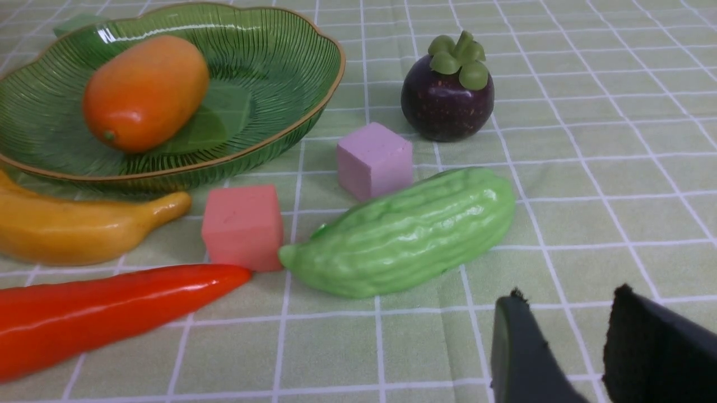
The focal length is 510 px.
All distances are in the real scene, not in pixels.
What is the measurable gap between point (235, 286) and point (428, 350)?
109mm

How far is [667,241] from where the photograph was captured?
295mm

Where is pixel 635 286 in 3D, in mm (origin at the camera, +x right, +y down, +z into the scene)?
(142, 41, 273)

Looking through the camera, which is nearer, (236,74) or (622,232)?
(622,232)

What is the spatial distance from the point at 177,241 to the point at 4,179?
0.364 ft

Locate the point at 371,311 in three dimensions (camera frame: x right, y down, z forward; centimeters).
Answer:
(0.1, 5.3, 26.5)

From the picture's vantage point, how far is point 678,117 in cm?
38.2

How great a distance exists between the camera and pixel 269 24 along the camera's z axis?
0.452 meters

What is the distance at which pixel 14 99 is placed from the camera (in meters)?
0.361

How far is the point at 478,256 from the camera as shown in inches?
11.41

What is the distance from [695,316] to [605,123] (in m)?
0.170

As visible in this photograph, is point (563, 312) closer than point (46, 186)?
Yes

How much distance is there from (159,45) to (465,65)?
8.80 inches

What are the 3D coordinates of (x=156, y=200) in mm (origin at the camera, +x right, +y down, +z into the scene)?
(-129, -6, 310)

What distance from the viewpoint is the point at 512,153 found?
359 mm

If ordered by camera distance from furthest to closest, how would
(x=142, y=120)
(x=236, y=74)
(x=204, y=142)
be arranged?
(x=236, y=74), (x=204, y=142), (x=142, y=120)

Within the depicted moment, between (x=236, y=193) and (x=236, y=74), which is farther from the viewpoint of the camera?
(x=236, y=74)

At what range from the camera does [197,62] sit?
1.250ft

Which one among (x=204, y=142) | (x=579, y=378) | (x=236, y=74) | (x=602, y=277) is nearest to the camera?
(x=579, y=378)

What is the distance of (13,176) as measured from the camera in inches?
13.54

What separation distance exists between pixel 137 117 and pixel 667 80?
0.408 meters

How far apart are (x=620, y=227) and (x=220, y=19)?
369mm

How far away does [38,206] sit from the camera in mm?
290
